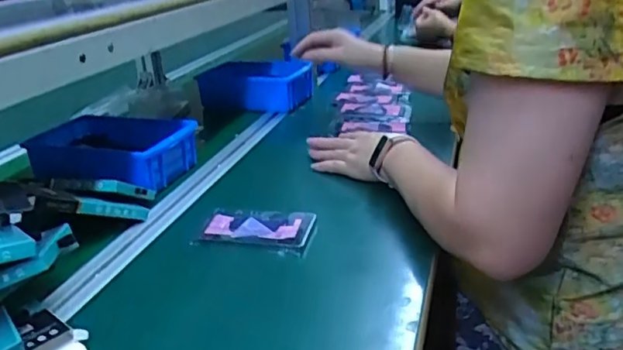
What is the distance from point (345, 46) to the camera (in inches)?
34.99

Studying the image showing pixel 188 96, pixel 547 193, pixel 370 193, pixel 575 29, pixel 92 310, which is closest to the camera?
pixel 575 29

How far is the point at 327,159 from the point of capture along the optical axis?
753mm

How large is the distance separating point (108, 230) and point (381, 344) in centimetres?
32.4

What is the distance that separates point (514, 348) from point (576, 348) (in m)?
0.062

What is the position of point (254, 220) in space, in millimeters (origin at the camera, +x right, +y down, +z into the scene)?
(-62, 49, 621)

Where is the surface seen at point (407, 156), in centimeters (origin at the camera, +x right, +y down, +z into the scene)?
(10.8, -2.1, 64.3)

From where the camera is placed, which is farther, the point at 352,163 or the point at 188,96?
the point at 188,96

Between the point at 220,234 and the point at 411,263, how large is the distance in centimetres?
19.7

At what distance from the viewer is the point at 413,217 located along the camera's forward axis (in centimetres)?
59.1

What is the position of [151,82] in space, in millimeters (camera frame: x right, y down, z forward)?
(-335, -194, 1202)

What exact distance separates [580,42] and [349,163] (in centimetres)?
35.7

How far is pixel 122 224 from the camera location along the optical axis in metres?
0.622

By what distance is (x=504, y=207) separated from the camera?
45.9 cm

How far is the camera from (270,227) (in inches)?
24.25

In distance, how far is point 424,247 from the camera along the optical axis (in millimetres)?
558

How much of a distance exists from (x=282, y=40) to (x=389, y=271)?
33.60 inches

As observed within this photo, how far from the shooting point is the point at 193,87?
1.044m

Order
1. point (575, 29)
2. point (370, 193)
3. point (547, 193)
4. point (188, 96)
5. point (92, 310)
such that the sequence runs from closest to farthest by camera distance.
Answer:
point (575, 29)
point (547, 193)
point (92, 310)
point (370, 193)
point (188, 96)

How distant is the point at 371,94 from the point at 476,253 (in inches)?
23.77

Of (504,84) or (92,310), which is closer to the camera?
(504,84)

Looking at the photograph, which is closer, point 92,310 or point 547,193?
point 547,193

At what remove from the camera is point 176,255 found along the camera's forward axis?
1.860 ft
